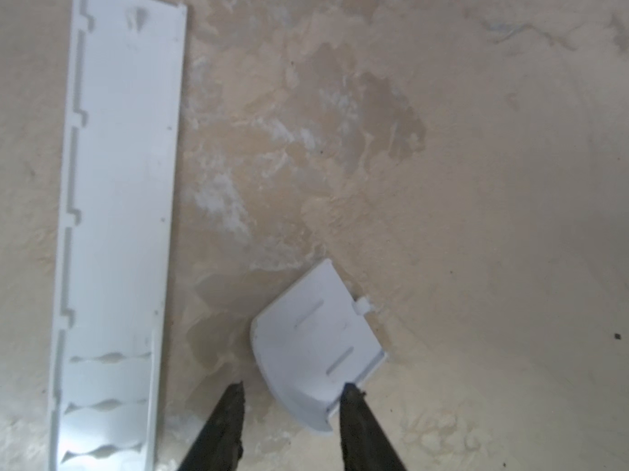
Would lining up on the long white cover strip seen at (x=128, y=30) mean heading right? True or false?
false
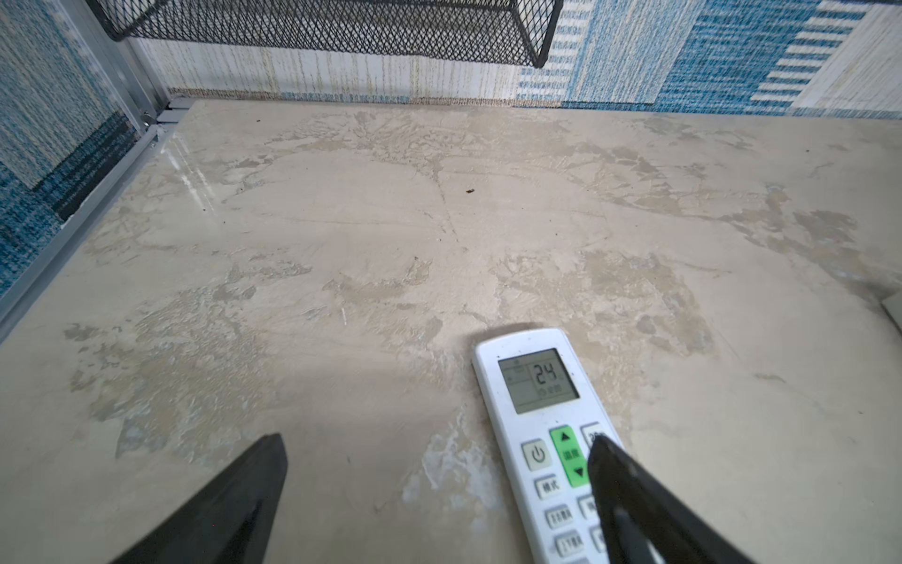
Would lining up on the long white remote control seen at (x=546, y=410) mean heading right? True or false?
true
